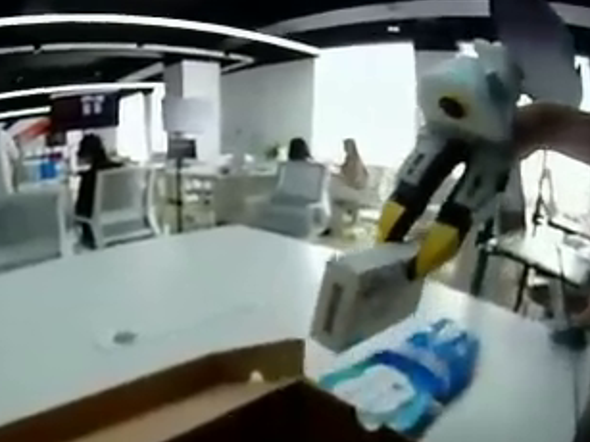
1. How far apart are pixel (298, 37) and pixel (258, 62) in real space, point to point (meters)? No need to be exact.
distance from pixel (298, 37) to pixel (258, 62) is roughly 1.0 meters
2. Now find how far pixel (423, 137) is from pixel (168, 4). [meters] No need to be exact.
Straight-line distance, pixel (168, 4) to pixel (423, 137): 4.8 meters.
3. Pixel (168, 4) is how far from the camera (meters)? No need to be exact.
Pixel (168, 4) lies at roughly 4.2 meters from the camera.
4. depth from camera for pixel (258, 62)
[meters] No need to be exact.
Pixel (258, 62) has a depth from the camera of 6.2 meters.
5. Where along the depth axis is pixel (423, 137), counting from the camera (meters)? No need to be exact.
The range from the camera to pixel (423, 137) is 0.3 meters.
